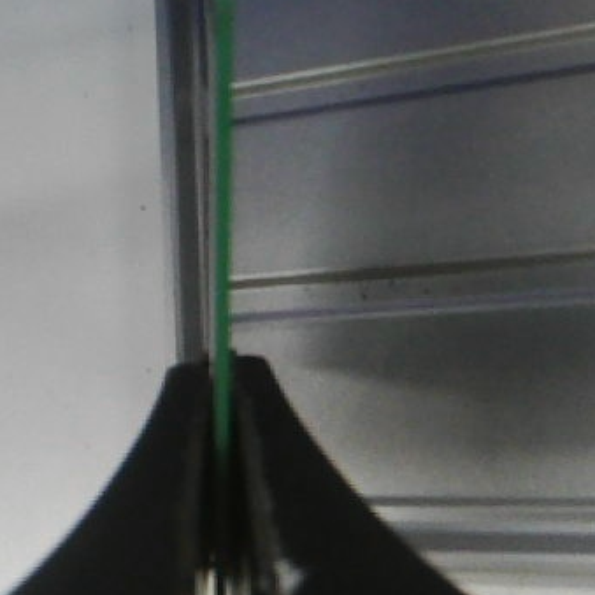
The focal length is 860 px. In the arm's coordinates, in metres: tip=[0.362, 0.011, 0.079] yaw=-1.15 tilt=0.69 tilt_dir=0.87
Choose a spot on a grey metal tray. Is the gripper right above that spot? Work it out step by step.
Grey metal tray: at (502, 86)
Spot straight below the gripper: (337, 420)
Error right in the image: about 0.040 m
Error up in the image: about 0.067 m
Image right, in the arm's axes = (cos(yaw), sin(yaw)) = (cos(-1.15), sin(-1.15)) = (0.408, -0.913)
Image up, in the arm's axes = (-sin(yaw), cos(yaw)) = (0.913, 0.408)
Move = error right * image right + error up * image up = 0.040 * (0.408, -0.913) + 0.067 * (0.913, 0.408) = (0.077, -0.009) m
Target = tip + move = (0.362, 0.011) + (0.077, -0.009) = (0.439, 0.002) m
Length of the move = sqrt(0.077^2 + (-0.009)^2) = 0.078 m
Lined up (within 0.02 m)? 0.078 >= 0.02, so no
